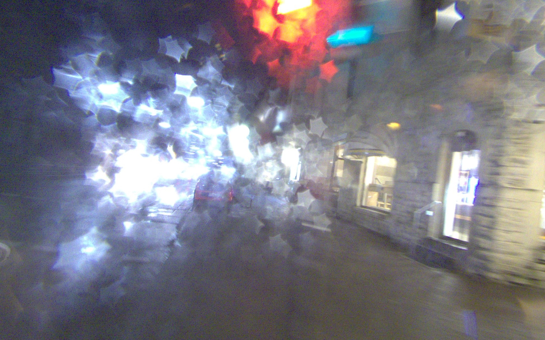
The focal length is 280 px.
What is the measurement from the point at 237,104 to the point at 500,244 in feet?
19.7

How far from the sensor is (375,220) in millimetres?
9126

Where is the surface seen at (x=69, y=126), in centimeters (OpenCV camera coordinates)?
(-3370, -809, 4615)

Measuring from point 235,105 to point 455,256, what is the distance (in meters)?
5.72

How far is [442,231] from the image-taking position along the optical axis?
6.61 m

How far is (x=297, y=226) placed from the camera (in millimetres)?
8405

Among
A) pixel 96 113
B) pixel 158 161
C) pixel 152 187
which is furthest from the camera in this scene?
pixel 158 161

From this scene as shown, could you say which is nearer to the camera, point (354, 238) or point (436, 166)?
point (436, 166)

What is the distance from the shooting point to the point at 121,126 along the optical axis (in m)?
44.9

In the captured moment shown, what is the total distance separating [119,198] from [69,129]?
46945 mm

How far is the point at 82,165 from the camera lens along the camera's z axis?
32.8 metres

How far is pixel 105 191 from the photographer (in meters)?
11.6

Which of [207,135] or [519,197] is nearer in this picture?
[519,197]

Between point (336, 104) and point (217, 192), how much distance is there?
1020cm

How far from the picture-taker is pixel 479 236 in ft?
17.5

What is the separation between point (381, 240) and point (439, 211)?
1.61 metres

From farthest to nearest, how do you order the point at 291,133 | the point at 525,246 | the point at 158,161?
1. the point at 158,161
2. the point at 291,133
3. the point at 525,246

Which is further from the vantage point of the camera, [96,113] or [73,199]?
[96,113]

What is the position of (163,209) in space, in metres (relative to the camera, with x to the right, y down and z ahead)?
(-3.84, 1.07, 9.79)

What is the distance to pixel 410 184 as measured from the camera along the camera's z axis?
758 cm

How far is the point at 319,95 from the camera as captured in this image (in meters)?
1.90

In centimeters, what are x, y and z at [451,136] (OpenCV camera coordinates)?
(412, -91, 648)

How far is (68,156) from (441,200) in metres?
44.2
